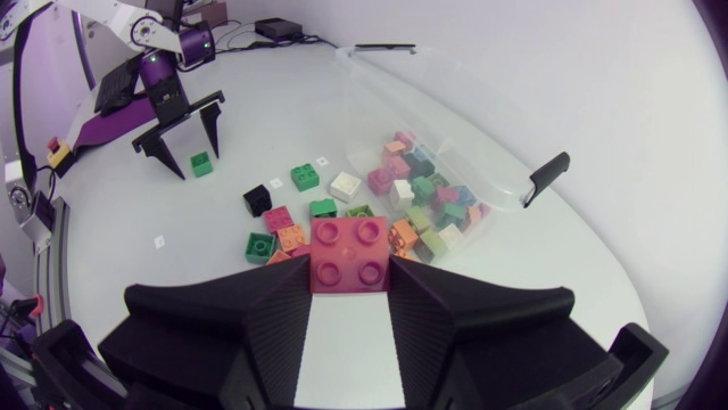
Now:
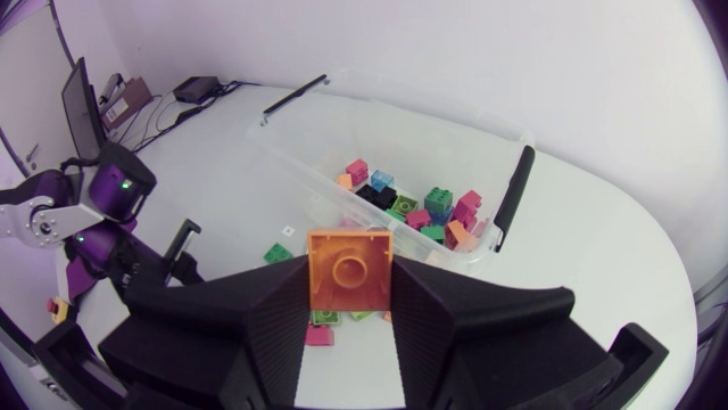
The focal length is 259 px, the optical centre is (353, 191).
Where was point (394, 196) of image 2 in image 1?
[431, 170]
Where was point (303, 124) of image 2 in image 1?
[380, 73]
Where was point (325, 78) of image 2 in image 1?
[413, 47]
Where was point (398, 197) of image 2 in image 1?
[435, 173]
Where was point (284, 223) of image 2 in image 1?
[321, 155]
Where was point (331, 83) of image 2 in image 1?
[416, 55]
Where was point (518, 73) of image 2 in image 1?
[570, 121]
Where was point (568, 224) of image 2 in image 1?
[569, 268]
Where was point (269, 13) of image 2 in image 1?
out of view
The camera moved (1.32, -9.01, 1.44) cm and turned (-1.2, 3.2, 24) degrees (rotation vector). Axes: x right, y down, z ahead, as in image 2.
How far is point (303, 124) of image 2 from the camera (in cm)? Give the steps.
In image 1: (380, 73)
Lens distortion: too large to triangulate
Depth by eye ≈ 34.0 cm
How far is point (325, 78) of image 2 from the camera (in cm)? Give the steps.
In image 1: (413, 47)
Lens distortion: too large to triangulate
Depth by eye ≈ 33.2 cm
